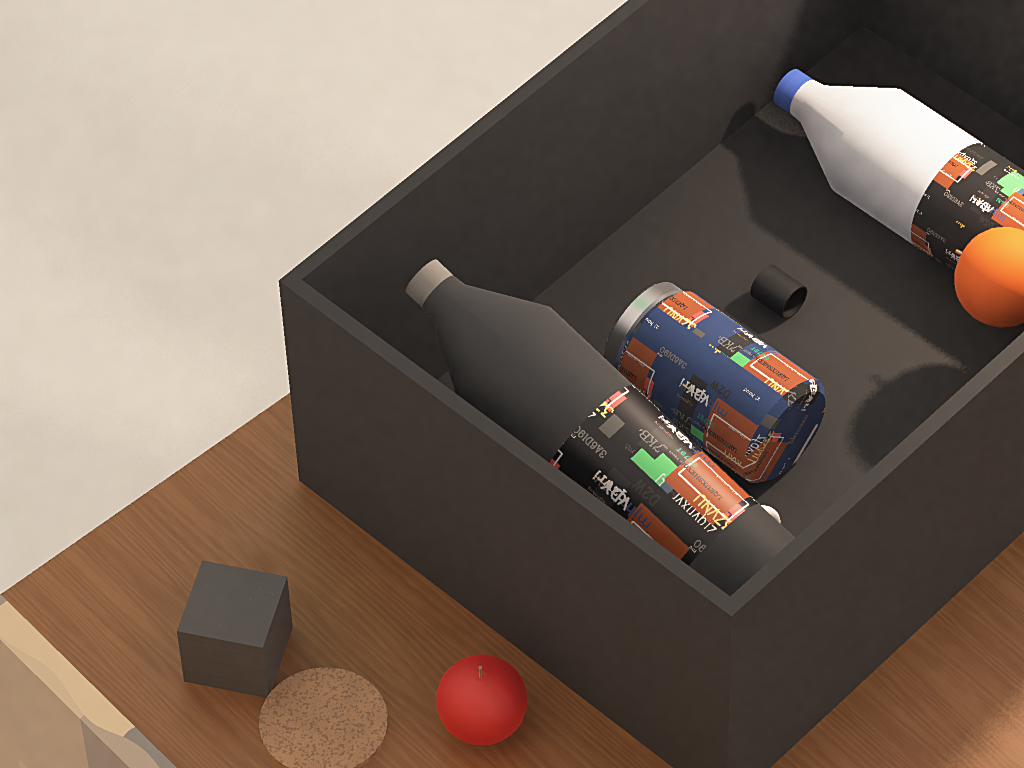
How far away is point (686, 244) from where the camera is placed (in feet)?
10.554

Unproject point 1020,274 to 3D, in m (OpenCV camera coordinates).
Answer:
(0.349, -0.075, 3.041)

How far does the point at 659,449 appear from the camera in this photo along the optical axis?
2.881 metres

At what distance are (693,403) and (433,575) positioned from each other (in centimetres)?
21.4

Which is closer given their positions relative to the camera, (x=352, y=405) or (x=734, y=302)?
(x=352, y=405)

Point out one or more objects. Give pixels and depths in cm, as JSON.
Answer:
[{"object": "cap", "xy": [778, 291], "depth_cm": 315.4}]

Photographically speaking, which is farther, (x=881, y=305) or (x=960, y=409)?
(x=881, y=305)

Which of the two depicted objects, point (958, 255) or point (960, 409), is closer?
point (960, 409)

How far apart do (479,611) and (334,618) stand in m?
0.100

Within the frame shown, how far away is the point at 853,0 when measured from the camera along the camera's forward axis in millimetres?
3311

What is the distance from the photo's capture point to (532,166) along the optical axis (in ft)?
10.095

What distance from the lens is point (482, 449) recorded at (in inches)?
112.50

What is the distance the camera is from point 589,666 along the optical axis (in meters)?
2.940

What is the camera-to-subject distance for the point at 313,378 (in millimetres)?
2977

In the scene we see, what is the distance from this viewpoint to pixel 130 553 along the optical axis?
306.1 cm

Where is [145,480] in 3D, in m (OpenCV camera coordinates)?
(-0.346, 0.091, 4.190)

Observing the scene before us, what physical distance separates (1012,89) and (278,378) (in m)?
1.187

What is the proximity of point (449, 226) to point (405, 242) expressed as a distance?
0.046 metres
